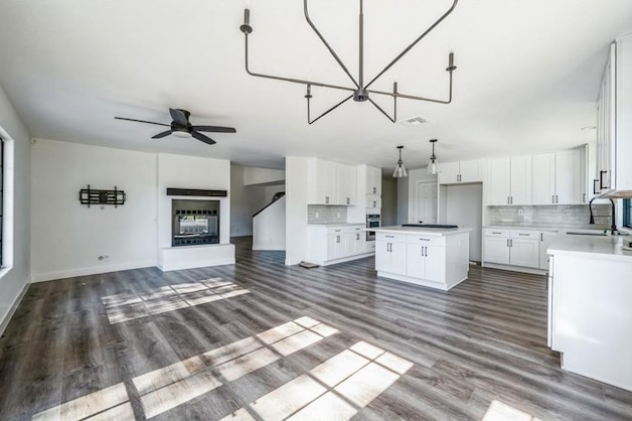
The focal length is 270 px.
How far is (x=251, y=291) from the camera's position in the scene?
13.7ft

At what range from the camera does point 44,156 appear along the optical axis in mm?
4817

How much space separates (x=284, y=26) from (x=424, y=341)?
287 centimetres

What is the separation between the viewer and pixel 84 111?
339 cm

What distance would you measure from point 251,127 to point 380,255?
3097 millimetres

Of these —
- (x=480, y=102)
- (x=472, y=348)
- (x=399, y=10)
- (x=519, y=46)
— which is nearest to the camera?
(x=399, y=10)

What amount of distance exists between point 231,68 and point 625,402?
12.3 ft

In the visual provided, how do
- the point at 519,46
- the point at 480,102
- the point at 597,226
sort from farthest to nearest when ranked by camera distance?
1. the point at 597,226
2. the point at 480,102
3. the point at 519,46

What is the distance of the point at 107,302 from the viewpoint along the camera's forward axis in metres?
3.68

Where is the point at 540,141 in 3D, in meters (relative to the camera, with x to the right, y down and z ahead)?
(3.80, -1.17, 4.68)

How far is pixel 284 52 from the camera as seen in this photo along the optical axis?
2116 millimetres

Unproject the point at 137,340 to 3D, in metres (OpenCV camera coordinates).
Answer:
(-1.72, 1.26, 2.62)

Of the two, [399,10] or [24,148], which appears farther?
[24,148]

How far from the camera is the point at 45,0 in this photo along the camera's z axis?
161cm

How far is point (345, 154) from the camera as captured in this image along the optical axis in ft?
19.7

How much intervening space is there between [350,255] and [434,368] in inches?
176

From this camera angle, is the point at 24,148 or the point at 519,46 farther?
the point at 24,148

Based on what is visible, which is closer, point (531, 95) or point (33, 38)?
point (33, 38)

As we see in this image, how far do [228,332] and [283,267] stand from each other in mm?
3140

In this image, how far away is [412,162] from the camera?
6896 mm

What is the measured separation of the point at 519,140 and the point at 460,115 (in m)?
2.00

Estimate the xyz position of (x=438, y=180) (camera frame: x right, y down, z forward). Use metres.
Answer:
(3.07, -0.75, 6.94)

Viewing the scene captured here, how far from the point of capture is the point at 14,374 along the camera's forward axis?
82.0 inches
